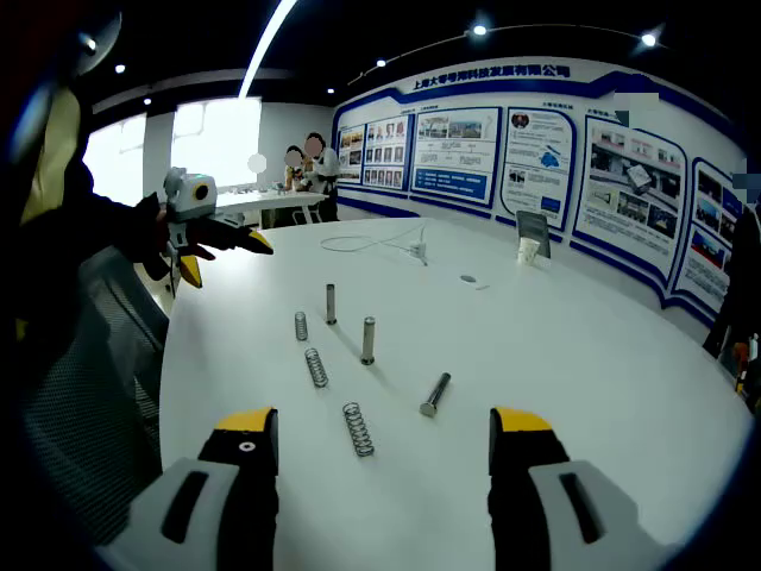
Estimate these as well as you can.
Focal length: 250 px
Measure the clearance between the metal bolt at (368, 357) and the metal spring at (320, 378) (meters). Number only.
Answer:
0.05
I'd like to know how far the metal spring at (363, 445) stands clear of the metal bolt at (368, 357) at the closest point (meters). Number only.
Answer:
0.06
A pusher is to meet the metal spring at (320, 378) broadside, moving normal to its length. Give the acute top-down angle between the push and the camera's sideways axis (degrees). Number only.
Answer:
29
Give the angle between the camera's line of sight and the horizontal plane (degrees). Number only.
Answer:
25
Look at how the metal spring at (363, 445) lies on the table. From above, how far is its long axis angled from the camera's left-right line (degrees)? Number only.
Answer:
70
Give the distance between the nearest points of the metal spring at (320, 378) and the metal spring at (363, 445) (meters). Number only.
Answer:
0.04
